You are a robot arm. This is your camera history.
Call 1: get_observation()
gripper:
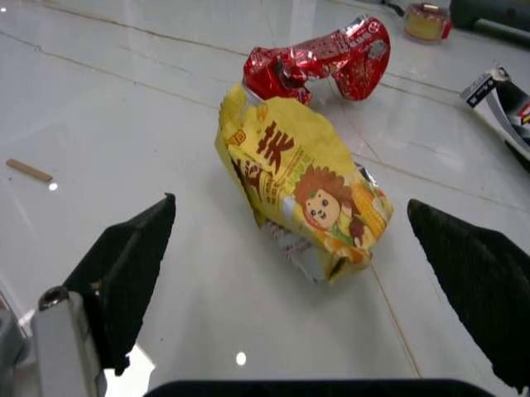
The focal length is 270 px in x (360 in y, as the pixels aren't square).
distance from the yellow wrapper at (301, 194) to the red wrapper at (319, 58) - 5 inches
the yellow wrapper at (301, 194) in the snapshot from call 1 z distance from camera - 5 inches
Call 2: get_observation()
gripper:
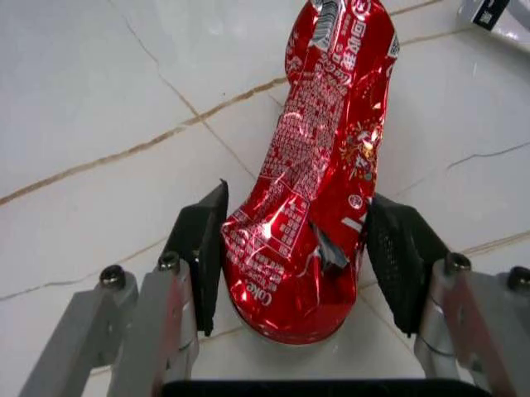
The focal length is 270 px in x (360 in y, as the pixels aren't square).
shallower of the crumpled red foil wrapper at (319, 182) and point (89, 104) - the crumpled red foil wrapper at (319, 182)
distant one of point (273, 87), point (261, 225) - point (273, 87)
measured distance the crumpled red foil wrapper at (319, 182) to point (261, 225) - 1 inch
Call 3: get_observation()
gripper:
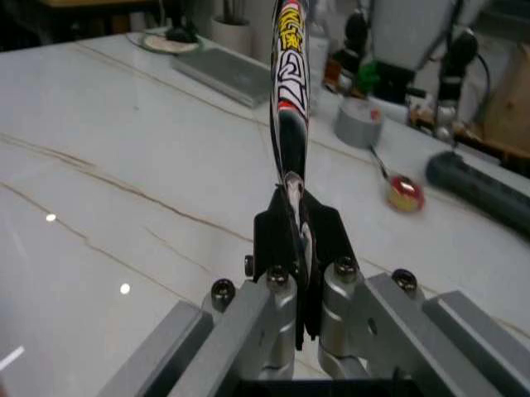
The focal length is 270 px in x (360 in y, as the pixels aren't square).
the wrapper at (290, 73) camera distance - 6 inches
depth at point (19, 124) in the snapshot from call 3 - 20 inches
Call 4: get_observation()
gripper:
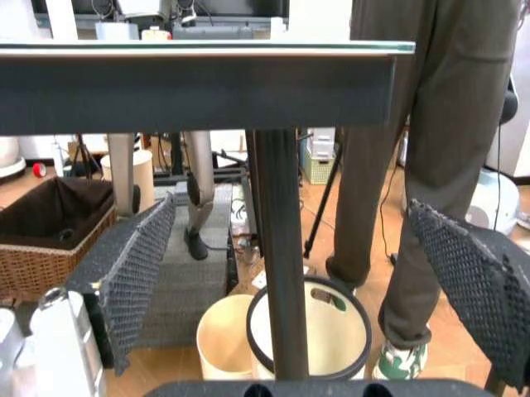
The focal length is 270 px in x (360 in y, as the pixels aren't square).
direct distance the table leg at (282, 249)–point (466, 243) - 9 inches
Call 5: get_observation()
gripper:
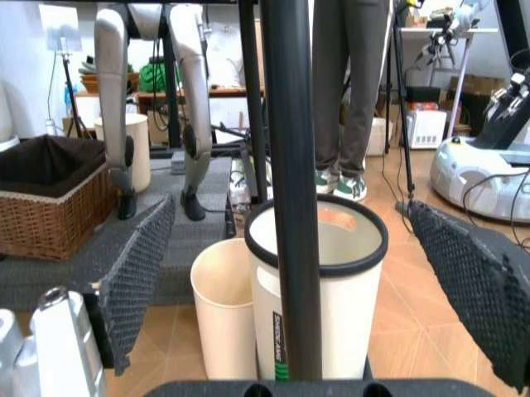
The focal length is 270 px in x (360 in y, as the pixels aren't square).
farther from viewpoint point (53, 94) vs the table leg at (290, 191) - point (53, 94)
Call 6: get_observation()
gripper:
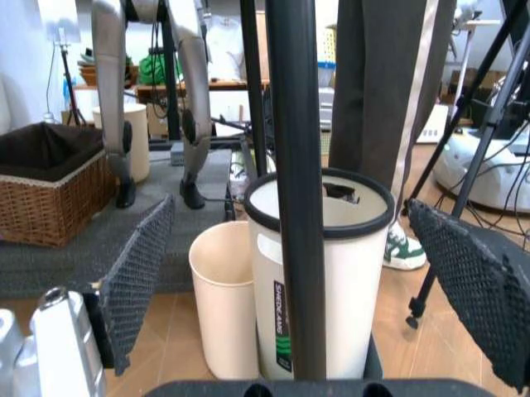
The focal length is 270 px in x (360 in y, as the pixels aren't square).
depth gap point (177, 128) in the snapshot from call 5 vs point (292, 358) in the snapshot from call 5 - 59 inches
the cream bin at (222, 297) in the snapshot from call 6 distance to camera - 21 inches
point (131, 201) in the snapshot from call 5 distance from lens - 47 inches
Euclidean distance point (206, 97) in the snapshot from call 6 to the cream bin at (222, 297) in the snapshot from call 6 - 23 inches
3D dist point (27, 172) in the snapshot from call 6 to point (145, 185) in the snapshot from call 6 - 21 inches
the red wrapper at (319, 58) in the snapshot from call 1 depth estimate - 8 inches
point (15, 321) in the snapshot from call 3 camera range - 11 inches
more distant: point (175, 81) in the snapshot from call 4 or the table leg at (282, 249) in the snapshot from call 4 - the table leg at (282, 249) in the snapshot from call 4
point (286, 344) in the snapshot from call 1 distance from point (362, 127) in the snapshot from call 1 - 6 inches
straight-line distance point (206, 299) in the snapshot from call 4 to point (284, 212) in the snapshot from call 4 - 32 inches
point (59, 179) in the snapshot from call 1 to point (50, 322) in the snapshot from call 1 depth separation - 4 inches
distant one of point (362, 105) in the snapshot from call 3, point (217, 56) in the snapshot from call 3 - point (217, 56) in the snapshot from call 3
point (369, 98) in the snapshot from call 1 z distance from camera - 10 inches
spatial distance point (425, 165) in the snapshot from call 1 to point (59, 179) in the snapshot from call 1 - 10 inches
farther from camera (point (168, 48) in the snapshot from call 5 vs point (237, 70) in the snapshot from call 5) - point (237, 70) in the snapshot from call 5
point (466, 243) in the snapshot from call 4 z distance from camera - 4 inches
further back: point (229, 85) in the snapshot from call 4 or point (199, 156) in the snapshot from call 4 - point (199, 156) in the snapshot from call 4
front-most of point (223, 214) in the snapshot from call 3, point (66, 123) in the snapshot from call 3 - point (223, 214) in the snapshot from call 3
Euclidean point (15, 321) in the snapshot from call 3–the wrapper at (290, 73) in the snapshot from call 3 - 13 inches
